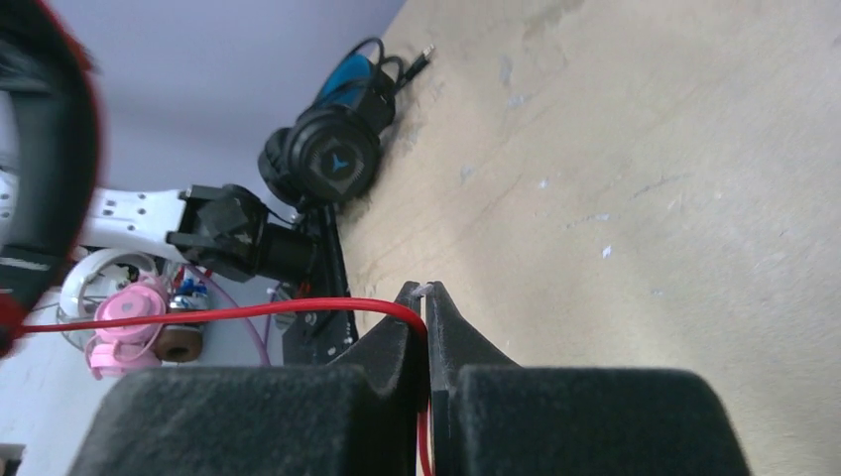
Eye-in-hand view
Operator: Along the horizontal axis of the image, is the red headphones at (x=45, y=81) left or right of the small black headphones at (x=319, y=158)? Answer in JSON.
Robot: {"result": "left"}
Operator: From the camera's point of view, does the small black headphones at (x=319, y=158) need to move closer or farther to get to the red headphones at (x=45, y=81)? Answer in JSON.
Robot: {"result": "closer"}
